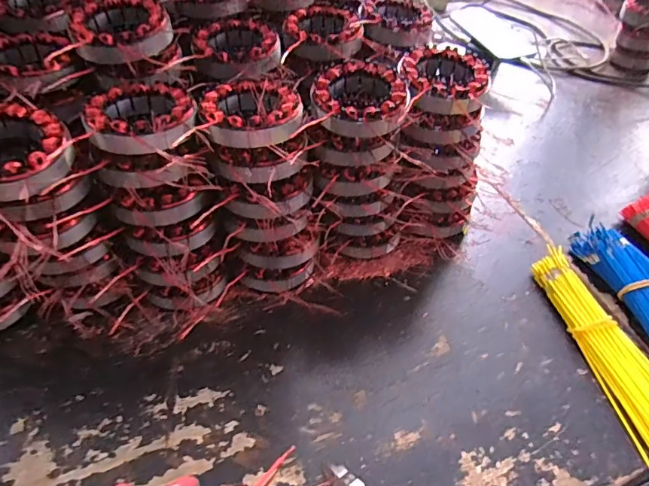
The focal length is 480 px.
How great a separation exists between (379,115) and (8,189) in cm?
28.3

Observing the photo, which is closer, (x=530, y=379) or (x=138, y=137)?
(x=138, y=137)

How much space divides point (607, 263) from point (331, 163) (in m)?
0.323

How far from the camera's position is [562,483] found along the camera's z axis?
1.225ft

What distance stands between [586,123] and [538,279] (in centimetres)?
39.3

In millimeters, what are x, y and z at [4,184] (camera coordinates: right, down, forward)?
(-220, -40, 344)

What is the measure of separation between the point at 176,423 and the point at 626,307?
17.76 inches

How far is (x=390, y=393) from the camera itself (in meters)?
0.430

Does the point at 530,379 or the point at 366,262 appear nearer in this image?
the point at 530,379

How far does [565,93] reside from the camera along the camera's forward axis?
32.56 inches

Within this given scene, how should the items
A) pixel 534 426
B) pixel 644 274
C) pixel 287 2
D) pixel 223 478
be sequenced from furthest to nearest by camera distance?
pixel 287 2, pixel 644 274, pixel 534 426, pixel 223 478

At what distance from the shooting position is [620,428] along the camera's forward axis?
40.6 cm

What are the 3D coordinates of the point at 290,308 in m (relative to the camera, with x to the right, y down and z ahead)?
(-0.034, 0.066, 0.485)

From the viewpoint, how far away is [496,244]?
562 mm

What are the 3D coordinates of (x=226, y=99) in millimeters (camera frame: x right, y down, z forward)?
(-86, -126, 434)

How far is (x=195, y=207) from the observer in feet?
1.445

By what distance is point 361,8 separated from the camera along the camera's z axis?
0.553 metres

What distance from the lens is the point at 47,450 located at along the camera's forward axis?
0.382 metres

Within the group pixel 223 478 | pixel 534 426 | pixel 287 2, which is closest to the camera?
pixel 223 478

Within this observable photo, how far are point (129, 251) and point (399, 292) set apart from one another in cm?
26.7

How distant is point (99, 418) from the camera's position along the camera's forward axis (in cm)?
40.4

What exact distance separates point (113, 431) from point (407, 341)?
0.268m

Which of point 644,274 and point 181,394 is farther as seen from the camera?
point 644,274
